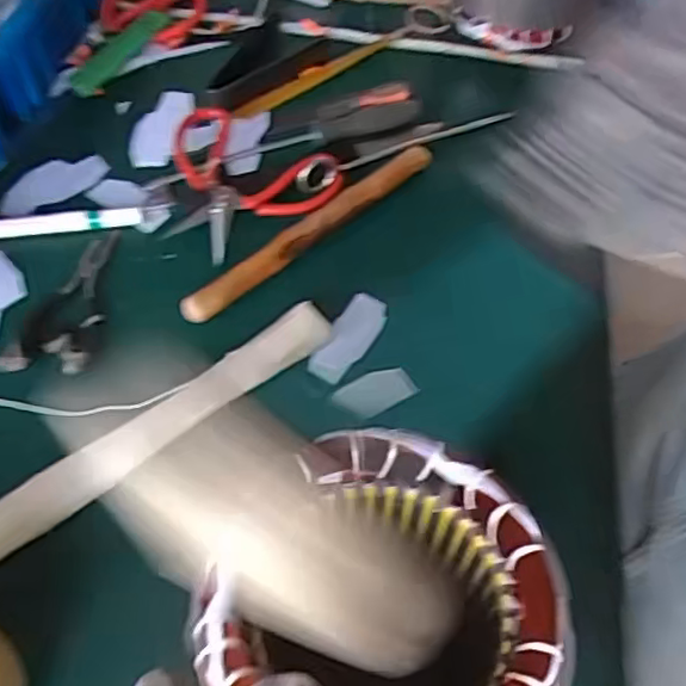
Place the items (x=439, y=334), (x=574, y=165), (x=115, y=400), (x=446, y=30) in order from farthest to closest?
(x=446, y=30) → (x=439, y=334) → (x=115, y=400) → (x=574, y=165)

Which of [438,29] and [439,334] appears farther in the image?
[438,29]

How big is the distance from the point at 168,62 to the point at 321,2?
174 mm

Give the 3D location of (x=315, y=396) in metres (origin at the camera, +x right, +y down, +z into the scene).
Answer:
(-0.019, 0.038, 0.505)

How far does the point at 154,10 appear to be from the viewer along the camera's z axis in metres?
0.701

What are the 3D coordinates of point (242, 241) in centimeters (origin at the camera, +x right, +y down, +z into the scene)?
(-7.8, -8.0, 56.4)

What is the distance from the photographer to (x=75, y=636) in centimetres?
44.3

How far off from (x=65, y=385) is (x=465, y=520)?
0.311 meters

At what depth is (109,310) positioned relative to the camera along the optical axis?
0.533 m

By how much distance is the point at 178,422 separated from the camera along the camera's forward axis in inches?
18.57

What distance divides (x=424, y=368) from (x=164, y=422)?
19.0cm

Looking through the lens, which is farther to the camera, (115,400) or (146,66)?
(146,66)

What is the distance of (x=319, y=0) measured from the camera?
2.389 feet

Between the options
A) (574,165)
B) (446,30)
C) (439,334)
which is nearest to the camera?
(574,165)

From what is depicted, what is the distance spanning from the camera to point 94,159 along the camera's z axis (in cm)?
61.8

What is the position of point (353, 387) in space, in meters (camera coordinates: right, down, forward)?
(0.008, 0.031, 0.512)

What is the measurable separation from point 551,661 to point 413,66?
0.578m

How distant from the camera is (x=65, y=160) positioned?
0.616 meters

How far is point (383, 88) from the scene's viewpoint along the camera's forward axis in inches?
26.22

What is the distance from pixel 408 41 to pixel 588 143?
0.524 meters

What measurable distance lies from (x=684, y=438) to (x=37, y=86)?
0.590 m

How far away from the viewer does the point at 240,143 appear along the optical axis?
617 millimetres
